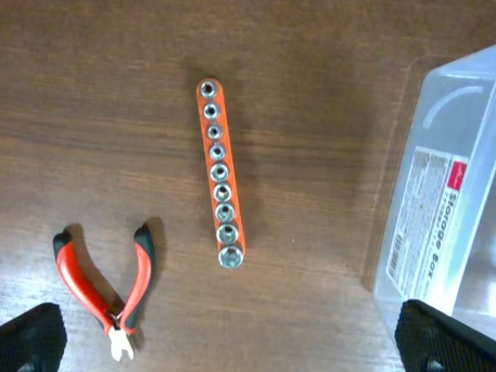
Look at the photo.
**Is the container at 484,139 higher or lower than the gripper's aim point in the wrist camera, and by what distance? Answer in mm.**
up 31 millimetres

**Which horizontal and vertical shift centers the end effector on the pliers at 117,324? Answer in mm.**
left 85 millimetres / down 128 millimetres

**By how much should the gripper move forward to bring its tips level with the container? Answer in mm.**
about 65 millimetres

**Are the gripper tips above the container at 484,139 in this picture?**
no

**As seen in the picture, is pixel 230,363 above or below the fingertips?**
below

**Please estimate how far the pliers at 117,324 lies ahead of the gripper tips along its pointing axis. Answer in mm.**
about 121 millimetres

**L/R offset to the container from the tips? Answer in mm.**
right 101 millimetres

